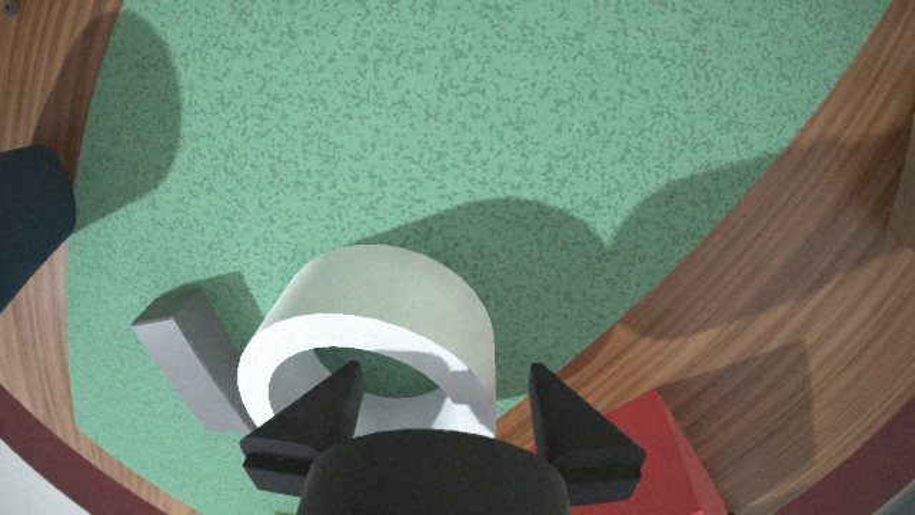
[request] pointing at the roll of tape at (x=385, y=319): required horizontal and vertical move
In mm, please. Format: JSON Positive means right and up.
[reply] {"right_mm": -17, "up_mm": 40}
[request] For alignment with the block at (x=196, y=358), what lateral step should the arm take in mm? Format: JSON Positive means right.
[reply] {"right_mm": -120}
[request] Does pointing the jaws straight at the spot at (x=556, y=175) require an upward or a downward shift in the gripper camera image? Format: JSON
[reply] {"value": "up"}
